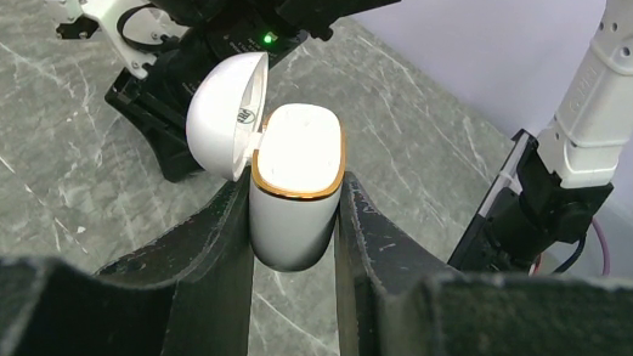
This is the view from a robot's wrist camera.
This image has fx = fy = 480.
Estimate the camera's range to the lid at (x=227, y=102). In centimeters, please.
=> 11.4 cm
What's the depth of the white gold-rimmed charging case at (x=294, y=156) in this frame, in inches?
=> 4.6 in
